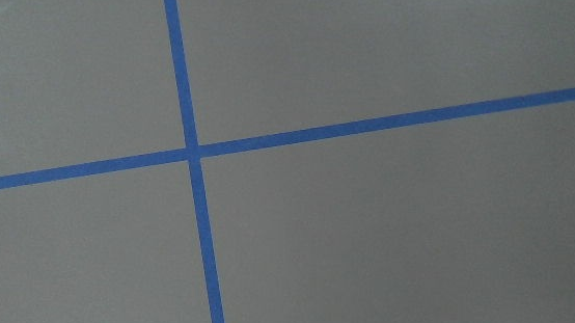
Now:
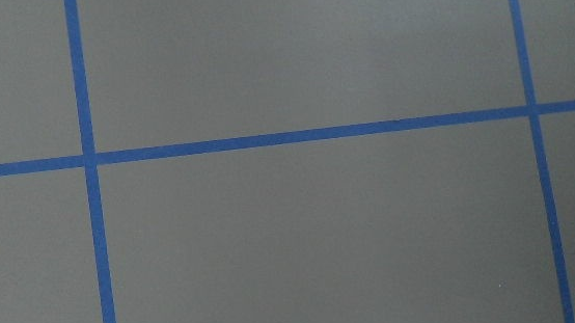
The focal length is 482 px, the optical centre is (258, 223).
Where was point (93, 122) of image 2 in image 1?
[196, 113]
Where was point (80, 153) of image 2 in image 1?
[183, 146]
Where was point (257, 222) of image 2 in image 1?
[369, 214]
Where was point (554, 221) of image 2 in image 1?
out of view
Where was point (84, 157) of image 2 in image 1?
[187, 150]
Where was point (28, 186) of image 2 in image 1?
[133, 181]
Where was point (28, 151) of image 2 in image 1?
[132, 145]
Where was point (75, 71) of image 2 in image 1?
[175, 60]
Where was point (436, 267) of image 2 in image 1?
[570, 259]
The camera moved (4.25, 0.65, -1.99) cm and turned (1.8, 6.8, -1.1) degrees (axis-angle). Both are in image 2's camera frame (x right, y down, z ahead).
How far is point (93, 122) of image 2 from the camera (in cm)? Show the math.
Match in image 1: (196, 113)
Lens distortion: small
Corrected for the turn = (196, 113) rotated by (-1.8, -6.8, 1.1) degrees = (139, 125)
Parallax in x = 139 − 93 = 46 px
Pixels from centre = 139 − 258 = -119 px
Depth = (focal length × move right − pixels from centre × move ahead) / parallax = (482 × 4.25 − (-119) × (-1.99)) / 46 = (2048.5 − 236.81) / 46 = 1811.69 / 46 = 39.4 cm
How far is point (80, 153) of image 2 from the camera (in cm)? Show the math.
Match in image 1: (183, 146)
Lens distortion: small
Corrected for the turn = (183, 146) rotated by (-1.8, -6.8, 1.1) degrees = (125, 158)
Parallax in x = 125 − 80 = 45 px
Pixels from centre = 125 − 258 = -133 px
Depth = (focal length × move right − pixels from centre × move ahead) / parallax = (482 × 4.25 − (-133) × (-1.99)) / 45 = (2048.5 − 264.67) / 45 = 1783.83 / 45 = 39.6 cm
